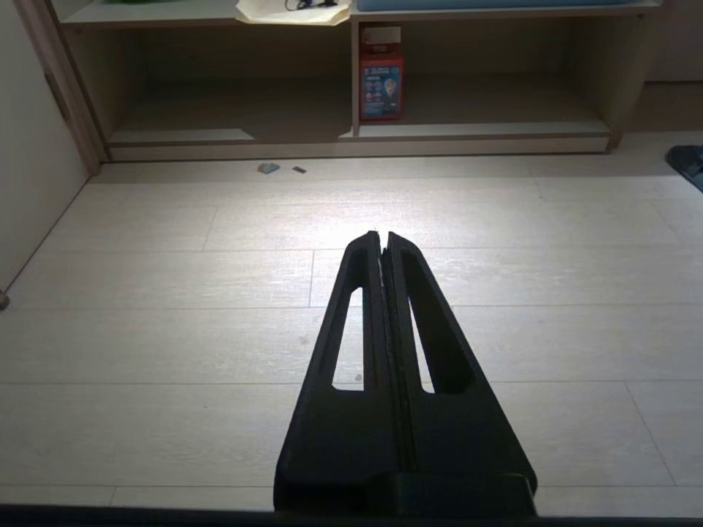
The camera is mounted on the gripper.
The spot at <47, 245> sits 1.24 m from the camera.
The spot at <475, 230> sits 1.25 m from the camera.
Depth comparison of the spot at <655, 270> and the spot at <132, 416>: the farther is the spot at <655, 270>.
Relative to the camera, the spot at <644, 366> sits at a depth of 0.93 m.
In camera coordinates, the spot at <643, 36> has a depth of 1.31 m.
